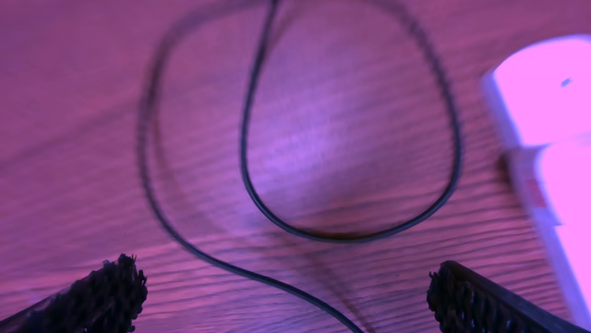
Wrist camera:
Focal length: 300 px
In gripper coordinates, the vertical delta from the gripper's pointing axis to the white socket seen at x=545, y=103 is 29 millimetres up.
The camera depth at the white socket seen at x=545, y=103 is 186 millimetres.
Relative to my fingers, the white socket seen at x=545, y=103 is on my right.
